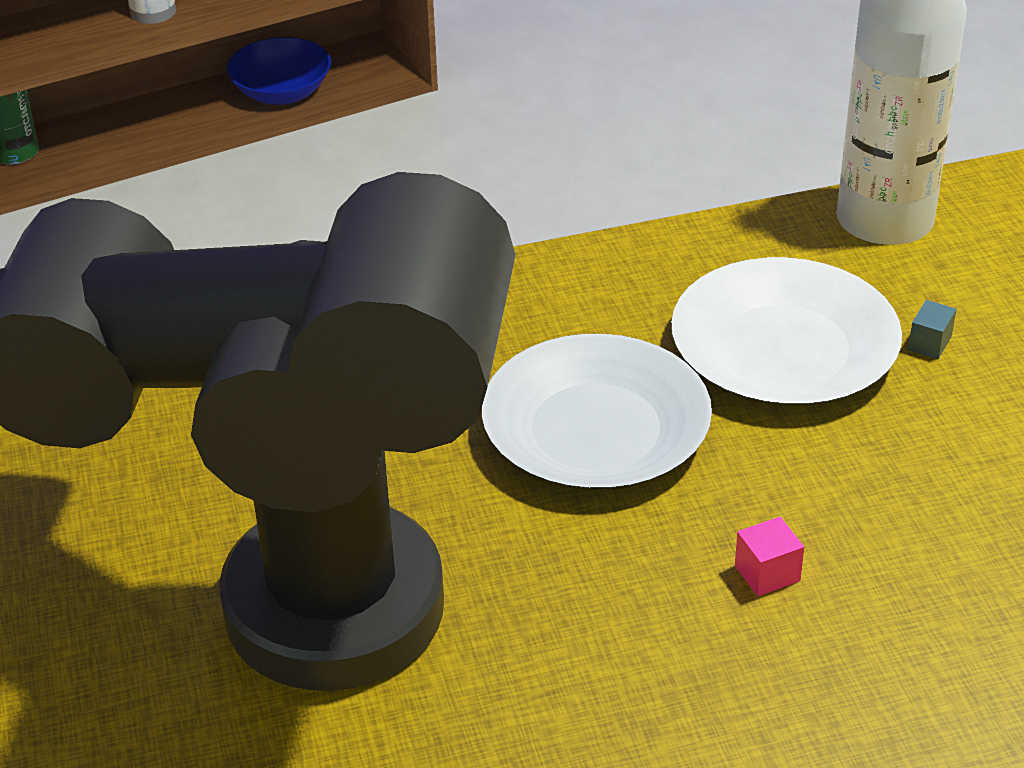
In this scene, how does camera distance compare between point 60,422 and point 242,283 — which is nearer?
point 242,283

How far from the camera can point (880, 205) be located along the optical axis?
1.47 m

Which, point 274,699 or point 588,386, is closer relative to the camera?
point 274,699

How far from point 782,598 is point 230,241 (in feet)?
4.73

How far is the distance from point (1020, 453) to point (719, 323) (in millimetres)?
236

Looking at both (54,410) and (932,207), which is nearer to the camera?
(54,410)

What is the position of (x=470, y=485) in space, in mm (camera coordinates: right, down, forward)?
(-28, 68, 1301)

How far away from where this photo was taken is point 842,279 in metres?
1.43

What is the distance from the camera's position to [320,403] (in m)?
1.03

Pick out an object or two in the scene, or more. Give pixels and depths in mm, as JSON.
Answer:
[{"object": "plate", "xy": [786, 330], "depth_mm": 1410}]

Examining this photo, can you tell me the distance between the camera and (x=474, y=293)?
1012mm

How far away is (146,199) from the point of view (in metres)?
2.59

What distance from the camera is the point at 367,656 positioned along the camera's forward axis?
1.15m

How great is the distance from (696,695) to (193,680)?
304 mm

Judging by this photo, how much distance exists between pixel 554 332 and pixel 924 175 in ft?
1.00

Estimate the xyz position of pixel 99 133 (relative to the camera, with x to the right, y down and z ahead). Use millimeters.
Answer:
(-573, -348, 2698)

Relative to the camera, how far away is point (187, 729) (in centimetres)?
115.0

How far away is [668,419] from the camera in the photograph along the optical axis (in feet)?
4.38
